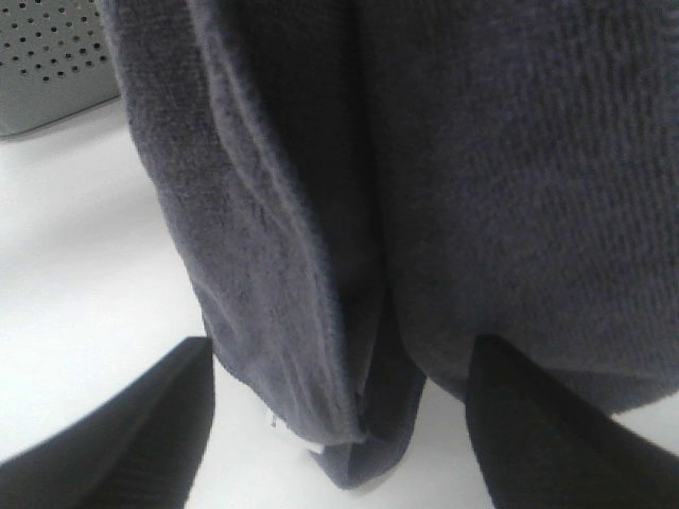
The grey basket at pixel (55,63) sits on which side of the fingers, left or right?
left
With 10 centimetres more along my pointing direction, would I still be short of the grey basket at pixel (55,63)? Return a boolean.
true
